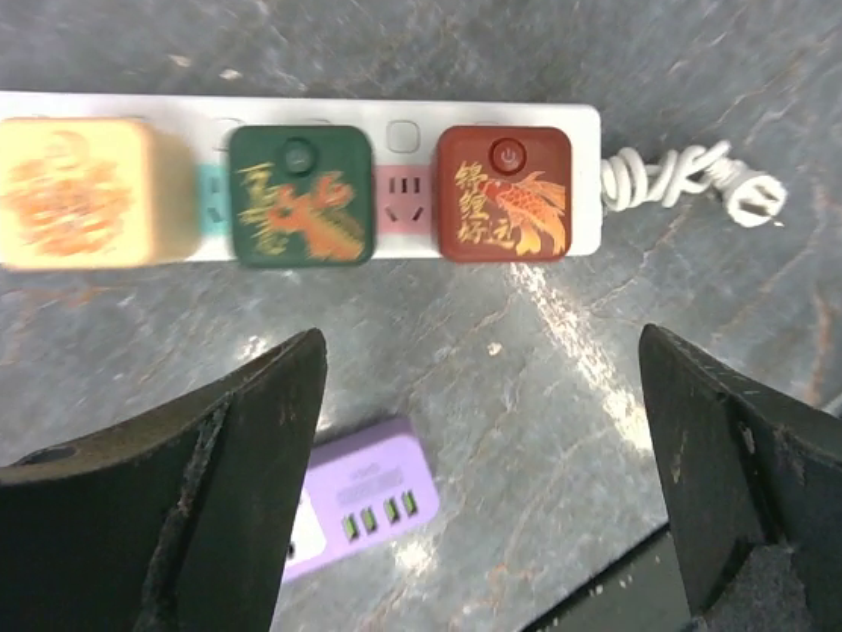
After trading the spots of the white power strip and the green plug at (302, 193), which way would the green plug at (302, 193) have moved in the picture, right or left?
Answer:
right
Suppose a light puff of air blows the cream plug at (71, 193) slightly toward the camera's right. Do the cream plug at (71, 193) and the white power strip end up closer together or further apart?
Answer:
closer together
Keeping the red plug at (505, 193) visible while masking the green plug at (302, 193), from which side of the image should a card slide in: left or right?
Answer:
left
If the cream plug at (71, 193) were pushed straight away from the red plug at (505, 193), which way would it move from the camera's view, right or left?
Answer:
left
